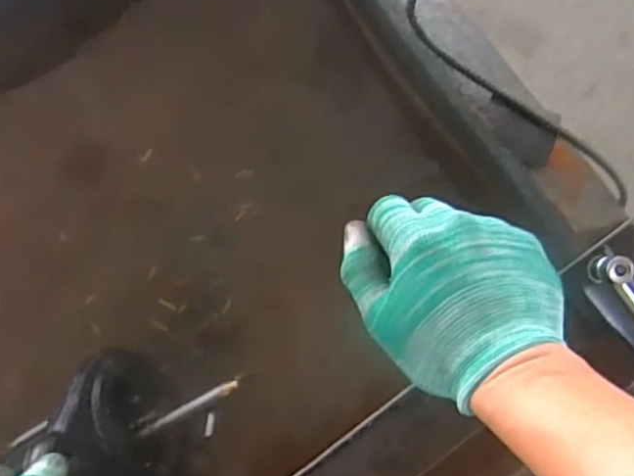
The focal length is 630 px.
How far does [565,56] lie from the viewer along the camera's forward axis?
1.157 metres

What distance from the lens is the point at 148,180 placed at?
0.633 meters

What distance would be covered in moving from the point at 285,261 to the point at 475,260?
0.321 metres

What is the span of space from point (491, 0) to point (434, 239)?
40.62 inches

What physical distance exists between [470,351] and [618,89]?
1036mm

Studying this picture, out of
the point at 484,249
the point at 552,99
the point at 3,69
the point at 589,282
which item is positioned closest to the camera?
the point at 484,249

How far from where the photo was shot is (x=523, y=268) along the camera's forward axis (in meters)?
0.340

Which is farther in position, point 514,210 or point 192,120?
point 192,120

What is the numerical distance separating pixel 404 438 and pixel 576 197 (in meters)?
0.197

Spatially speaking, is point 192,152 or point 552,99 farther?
point 552,99

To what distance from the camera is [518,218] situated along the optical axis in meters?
0.466

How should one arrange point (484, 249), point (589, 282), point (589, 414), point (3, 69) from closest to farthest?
1. point (589, 414)
2. point (484, 249)
3. point (589, 282)
4. point (3, 69)

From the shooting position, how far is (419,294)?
33.0cm

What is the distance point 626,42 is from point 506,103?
926 mm

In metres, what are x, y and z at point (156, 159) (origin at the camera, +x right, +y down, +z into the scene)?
(-0.154, -0.077, 0.636)

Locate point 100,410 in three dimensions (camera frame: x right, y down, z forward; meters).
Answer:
(-0.160, 0.129, 0.498)

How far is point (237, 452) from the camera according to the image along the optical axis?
1.963 feet

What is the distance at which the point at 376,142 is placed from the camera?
2.050 feet

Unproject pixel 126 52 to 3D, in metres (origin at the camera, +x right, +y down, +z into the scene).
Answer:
(-0.179, -0.177, 0.626)

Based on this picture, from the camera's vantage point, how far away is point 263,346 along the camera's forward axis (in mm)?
621

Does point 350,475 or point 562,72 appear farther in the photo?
point 562,72

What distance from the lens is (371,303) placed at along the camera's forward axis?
0.355 meters

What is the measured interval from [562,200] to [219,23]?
0.388 metres
